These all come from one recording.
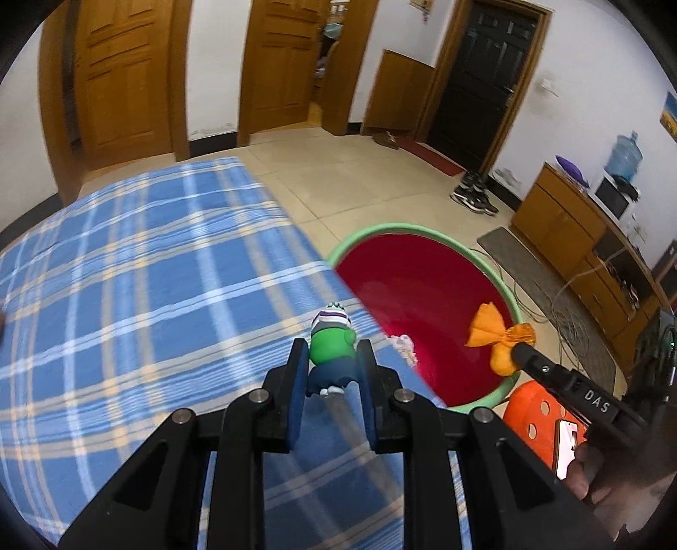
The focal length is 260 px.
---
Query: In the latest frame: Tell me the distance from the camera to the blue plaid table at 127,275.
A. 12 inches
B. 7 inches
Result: B
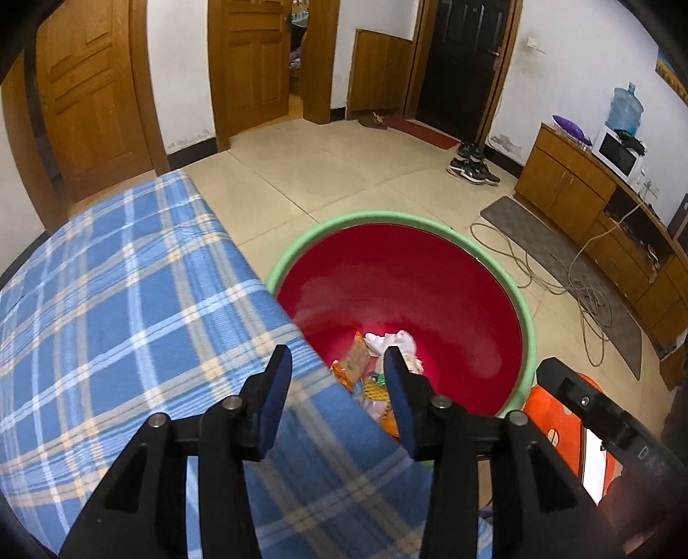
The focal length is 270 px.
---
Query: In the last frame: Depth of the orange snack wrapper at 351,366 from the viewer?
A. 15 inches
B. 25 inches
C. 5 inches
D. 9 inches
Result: A
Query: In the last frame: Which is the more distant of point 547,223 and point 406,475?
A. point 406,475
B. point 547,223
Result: B
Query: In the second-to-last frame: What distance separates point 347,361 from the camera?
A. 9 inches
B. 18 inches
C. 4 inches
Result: C
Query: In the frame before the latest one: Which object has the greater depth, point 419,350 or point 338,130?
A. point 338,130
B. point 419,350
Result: A
